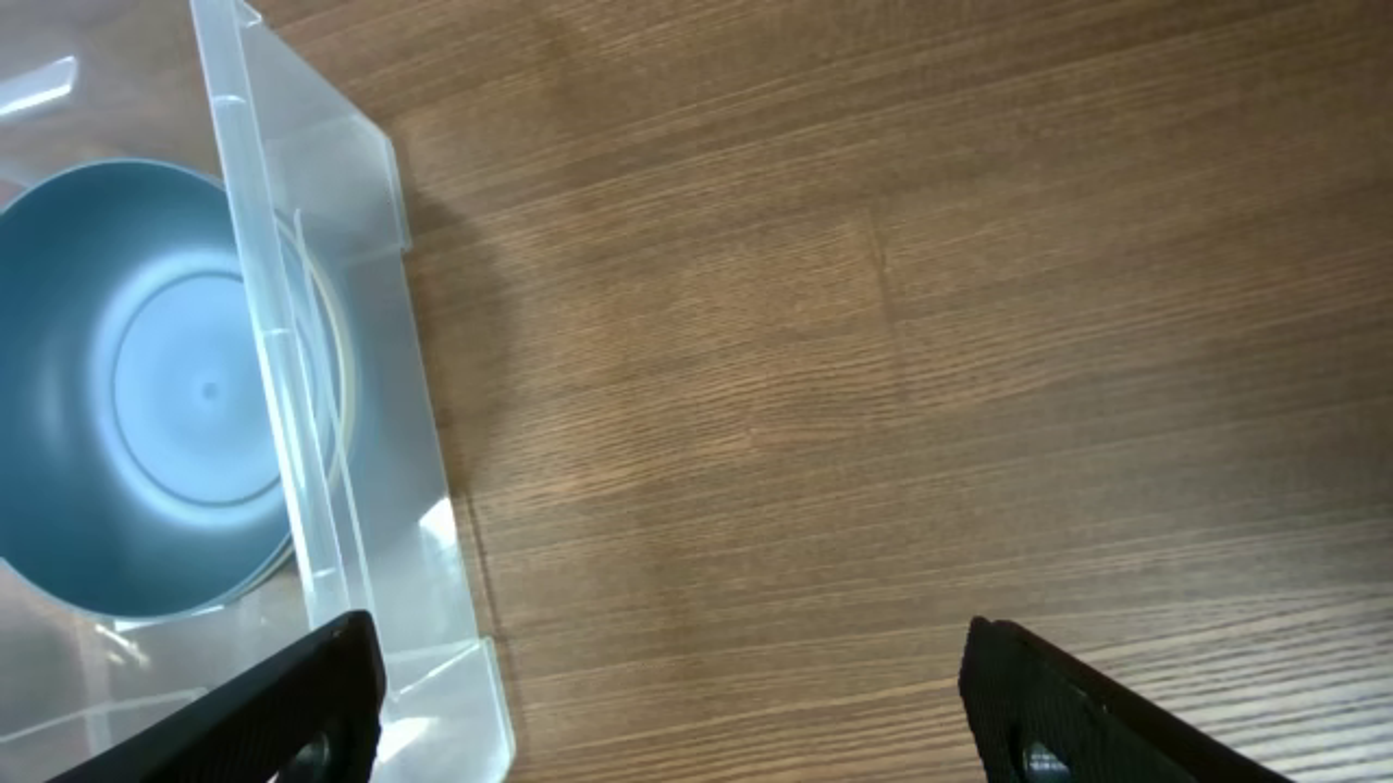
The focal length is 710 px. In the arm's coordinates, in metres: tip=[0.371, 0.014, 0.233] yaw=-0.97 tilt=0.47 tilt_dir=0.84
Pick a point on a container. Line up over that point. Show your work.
Container: at (142, 79)
Where the gripper would land: (755, 478)
Gap right in the picture ~ -0.266 m
Gap up in the picture ~ 0.178 m
Picture right, in the arm's axes = (cos(yaw), sin(yaw)) = (cos(-0.97), sin(-0.97)) = (0.565, -0.825)
Picture up, in the arm's axes = (-sin(yaw), cos(yaw)) = (0.825, 0.565)
Move = gap right * picture right + gap up * picture up = -0.266 * (0.565, -0.825) + 0.178 * (0.825, 0.565) = (-0.003, 0.320) m
New position = tip + move = (0.371, 0.014) + (-0.003, 0.320) = (0.368, 0.334) m
Distance to move = sqrt((-0.003)**2 + 0.320**2) = 0.320 m
Lined up to begin with (within 0.02 m)? 0.320 >= 0.02, so no
